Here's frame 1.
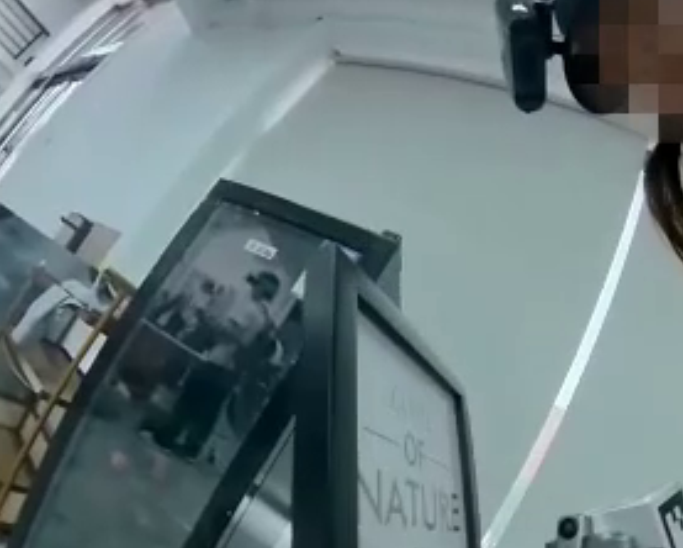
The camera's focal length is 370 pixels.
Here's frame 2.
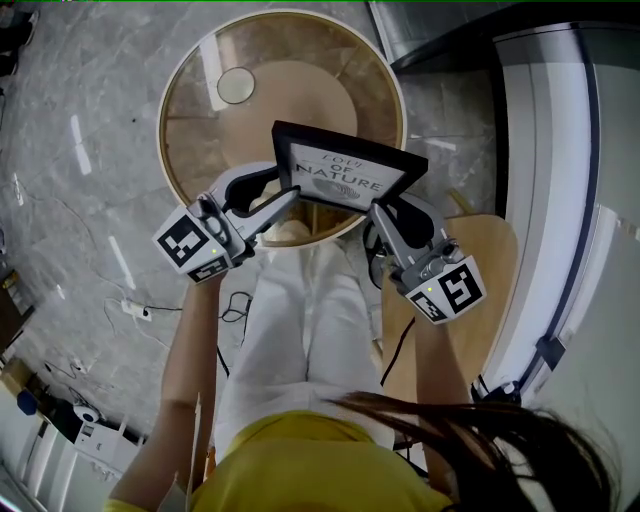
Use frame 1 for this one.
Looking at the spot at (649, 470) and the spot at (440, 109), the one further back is the spot at (440, 109).
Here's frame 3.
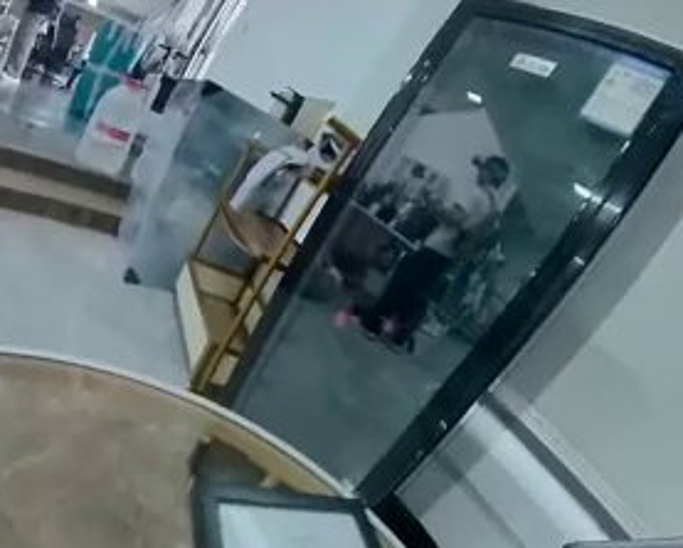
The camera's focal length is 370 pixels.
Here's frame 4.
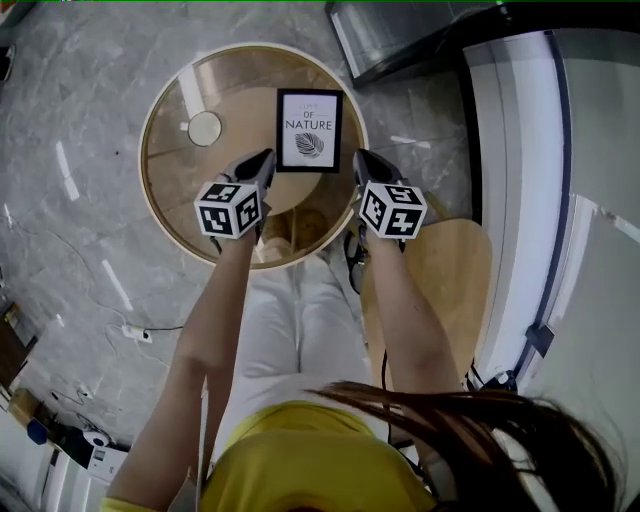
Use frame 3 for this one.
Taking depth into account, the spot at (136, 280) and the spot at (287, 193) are 0.68 metres apart.
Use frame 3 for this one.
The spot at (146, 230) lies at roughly 1.36 metres from the camera.
